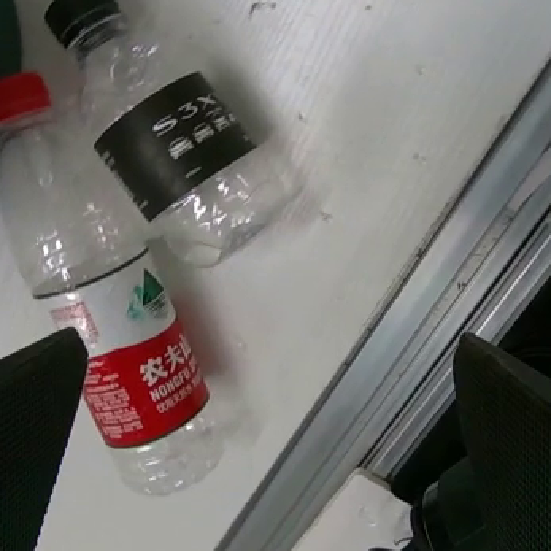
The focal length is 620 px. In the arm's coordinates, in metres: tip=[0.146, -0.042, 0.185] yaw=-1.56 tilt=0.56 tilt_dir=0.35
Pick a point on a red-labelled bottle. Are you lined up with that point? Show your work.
Red-labelled bottle: at (72, 221)
Where the gripper would land: (354, 178)
Gap right in the picture ~ -0.134 m
Gap up in the picture ~ -0.020 m
Picture right, in the arm's axes = (cos(yaw), sin(yaw)) = (cos(-1.56), sin(-1.56)) = (0.011, -1.000)
Picture up, in the arm's axes = (-sin(yaw), cos(yaw)) = (1.000, 0.011)
Move = gap right * picture right + gap up * picture up = -0.134 * (0.011, -1.000) + (-0.020) * (1.000, 0.011) = (-0.021, 0.134) m
New position = tip + move = (0.146, -0.042) + (-0.021, 0.134) = (0.125, 0.092) m
Length of the move = sqrt((-0.021)**2 + 0.134**2) = 0.136 m
Lined up (within 0.02 m)? 0.136 >= 0.02, so no
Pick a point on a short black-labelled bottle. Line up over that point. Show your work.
Short black-labelled bottle: at (177, 148)
Where the gripper would land: (354, 178)
Gap right in the picture ~ -0.070 m
Gap up in the picture ~ 0.022 m
Picture right, in the arm's axes = (cos(yaw), sin(yaw)) = (cos(-1.56), sin(-1.56)) = (0.011, -1.000)
Picture up, in the arm's axes = (-sin(yaw), cos(yaw)) = (1.000, 0.011)
Move = gap right * picture right + gap up * picture up = -0.070 * (0.011, -1.000) + 0.022 * (1.000, 0.011) = (0.021, 0.070) m
New position = tip + move = (0.146, -0.042) + (0.021, 0.070) = (0.167, 0.028) m
Length of the move = sqrt(0.021**2 + 0.070**2) = 0.073 m
Lined up already (within 0.02 m)? 0.073 >= 0.02, so no
